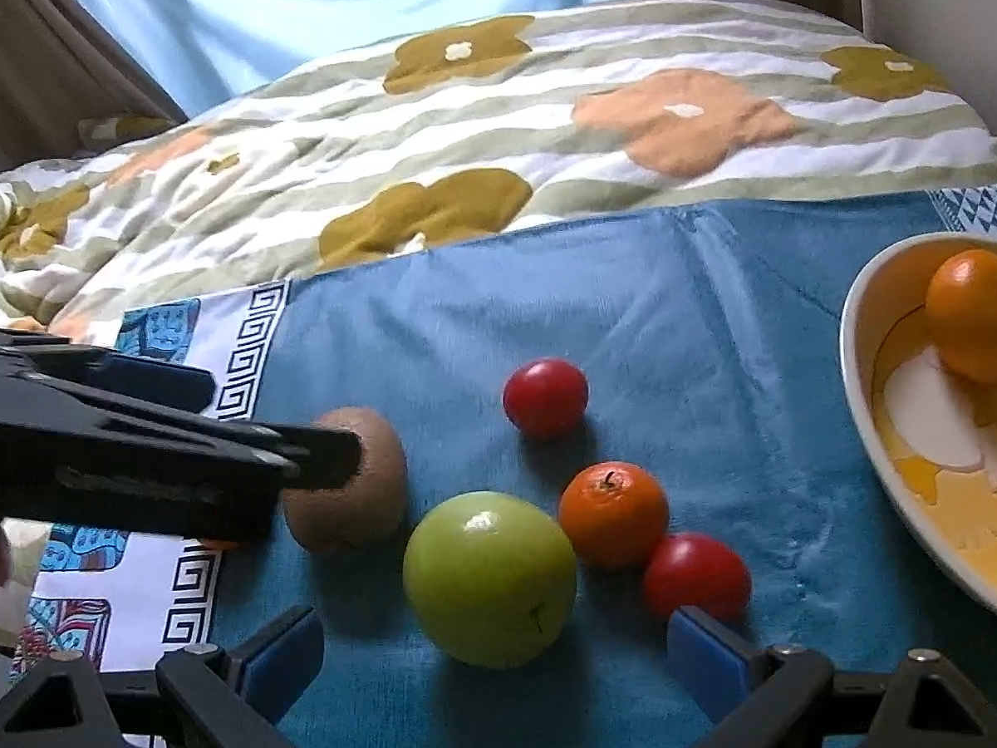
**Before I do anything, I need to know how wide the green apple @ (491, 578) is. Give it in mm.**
53 millimeters

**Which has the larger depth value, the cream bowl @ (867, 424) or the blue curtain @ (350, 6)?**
The blue curtain

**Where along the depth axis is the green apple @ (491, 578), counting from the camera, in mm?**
175 millimeters

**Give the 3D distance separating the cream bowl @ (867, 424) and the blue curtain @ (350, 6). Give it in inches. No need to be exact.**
60 inches

